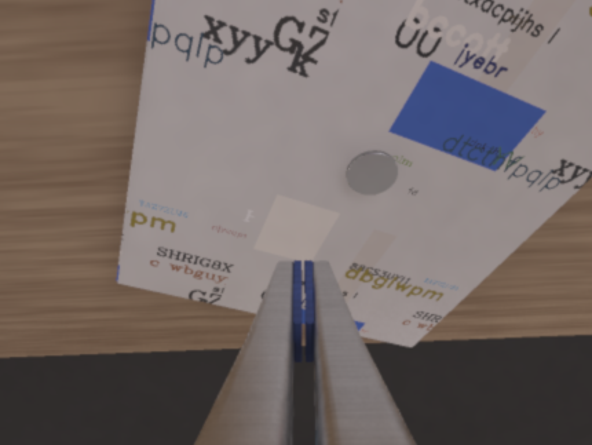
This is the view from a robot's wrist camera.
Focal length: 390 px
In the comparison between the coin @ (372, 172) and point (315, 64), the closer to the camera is point (315, 64).
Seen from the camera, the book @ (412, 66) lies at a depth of 4.7 inches.
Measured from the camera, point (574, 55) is 4.6 inches away.
